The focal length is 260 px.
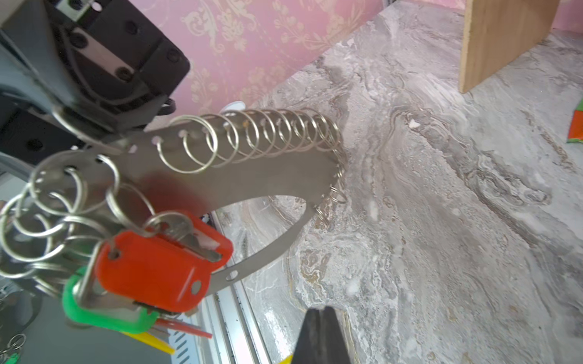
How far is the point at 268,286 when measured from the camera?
39.8 cm

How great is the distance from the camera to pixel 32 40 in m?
0.118

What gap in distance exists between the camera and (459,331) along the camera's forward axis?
272 millimetres

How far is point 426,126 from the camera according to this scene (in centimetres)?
43.5

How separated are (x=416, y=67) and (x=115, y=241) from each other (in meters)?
0.600

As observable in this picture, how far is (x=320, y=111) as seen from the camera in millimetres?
576

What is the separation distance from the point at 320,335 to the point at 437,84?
539mm

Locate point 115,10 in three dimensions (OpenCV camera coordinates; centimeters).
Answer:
(-9.8, -9.0, 15.5)

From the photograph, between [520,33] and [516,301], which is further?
[520,33]

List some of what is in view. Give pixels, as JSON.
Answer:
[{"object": "keyring", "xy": [267, 177]}]

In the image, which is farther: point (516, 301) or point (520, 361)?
point (516, 301)

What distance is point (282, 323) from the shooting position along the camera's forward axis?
0.360 m

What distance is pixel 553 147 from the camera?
12.84 inches

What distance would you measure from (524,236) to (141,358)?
0.553 m

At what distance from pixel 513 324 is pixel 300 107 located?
51.8cm

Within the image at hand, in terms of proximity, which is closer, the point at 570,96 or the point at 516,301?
the point at 516,301

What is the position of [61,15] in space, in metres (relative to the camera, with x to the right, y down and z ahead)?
(-0.108, -0.074, 0.134)

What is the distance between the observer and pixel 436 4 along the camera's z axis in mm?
645
